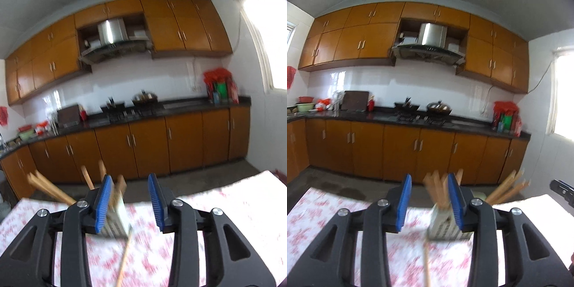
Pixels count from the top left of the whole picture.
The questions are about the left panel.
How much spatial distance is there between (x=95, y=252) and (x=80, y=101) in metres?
2.006

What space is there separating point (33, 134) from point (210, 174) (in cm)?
278.8

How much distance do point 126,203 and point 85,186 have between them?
0.693 metres

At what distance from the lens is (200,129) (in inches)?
55.09

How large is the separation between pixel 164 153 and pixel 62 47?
1.877m

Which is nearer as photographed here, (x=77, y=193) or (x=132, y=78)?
(x=77, y=193)

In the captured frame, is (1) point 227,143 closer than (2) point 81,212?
No

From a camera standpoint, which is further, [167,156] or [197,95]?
[197,95]

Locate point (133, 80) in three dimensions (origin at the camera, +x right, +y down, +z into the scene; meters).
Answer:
(-0.129, -0.868, 1.758)

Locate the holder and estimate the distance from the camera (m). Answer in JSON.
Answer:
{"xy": [118, 221], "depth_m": 0.276}

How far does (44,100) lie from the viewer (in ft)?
5.931

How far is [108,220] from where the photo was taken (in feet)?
0.910

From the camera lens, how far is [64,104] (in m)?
1.844

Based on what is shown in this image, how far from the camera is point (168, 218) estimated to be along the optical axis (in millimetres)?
71

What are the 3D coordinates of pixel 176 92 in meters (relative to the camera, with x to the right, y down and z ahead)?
(0.477, -0.720, 1.808)

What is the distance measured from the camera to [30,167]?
1434 mm

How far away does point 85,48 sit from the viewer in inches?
56.53

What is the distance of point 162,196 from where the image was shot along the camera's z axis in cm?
8.6
